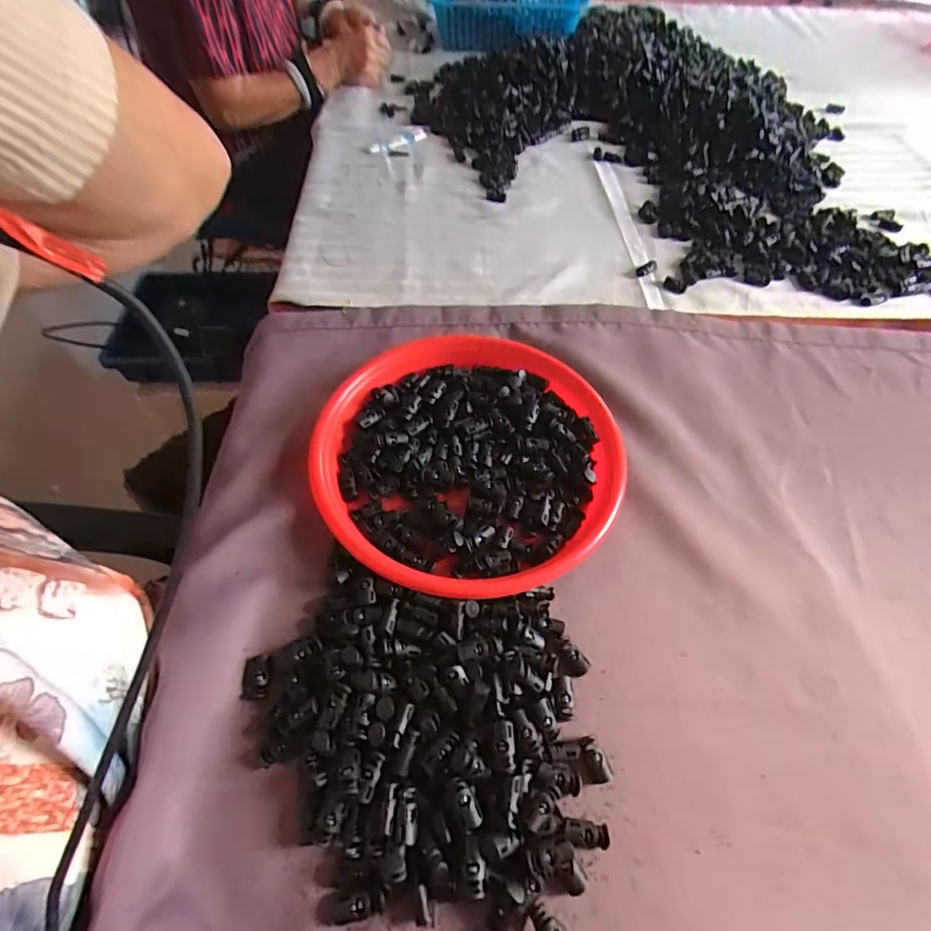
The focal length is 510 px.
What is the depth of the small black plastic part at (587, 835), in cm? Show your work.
Edges: (563, 831), (610, 837)
True size ≈ 2.8 cm
Size in the image = √((610 - 563)² + (837 - 831)²) = 47 px
Depth = focal length × true size / size in the image = 510 × 2.8 / 47 = 30.4 cm
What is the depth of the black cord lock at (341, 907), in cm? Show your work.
Edges: (317, 911), (372, 905)
True size ≈ 3.1 cm
Size in the image = √((372 - 317)² + (911 - 905)²) = 55 px
Depth = focal length × true size / size in the image = 510 × 3.1 / 55 = 28.7 cm
